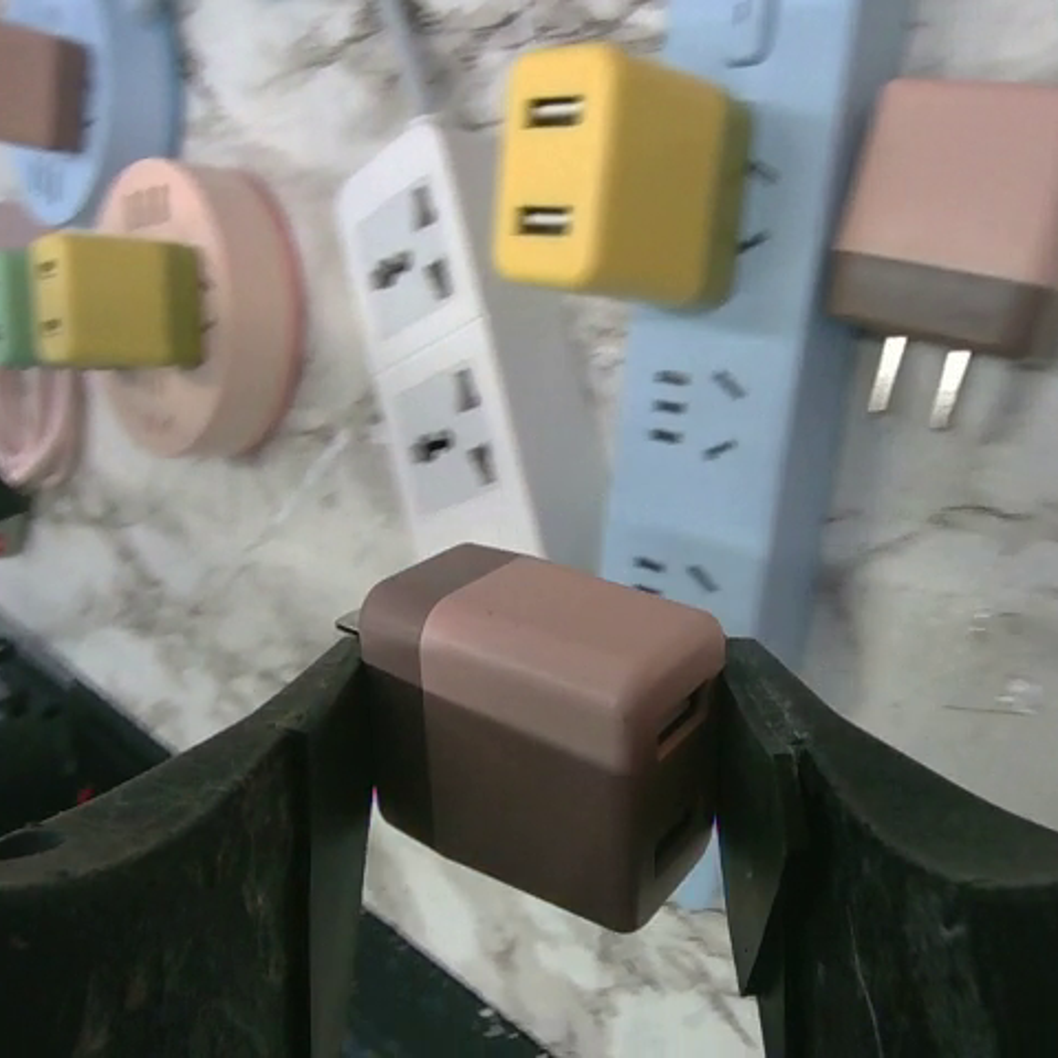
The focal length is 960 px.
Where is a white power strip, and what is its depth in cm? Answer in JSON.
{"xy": [494, 441], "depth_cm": 24.0}
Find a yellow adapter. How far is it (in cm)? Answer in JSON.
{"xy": [624, 155], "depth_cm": 15.9}
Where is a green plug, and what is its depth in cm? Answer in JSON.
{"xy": [1, 281], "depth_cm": 32.2}
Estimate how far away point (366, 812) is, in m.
0.129
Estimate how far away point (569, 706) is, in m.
0.112
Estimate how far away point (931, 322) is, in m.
0.170
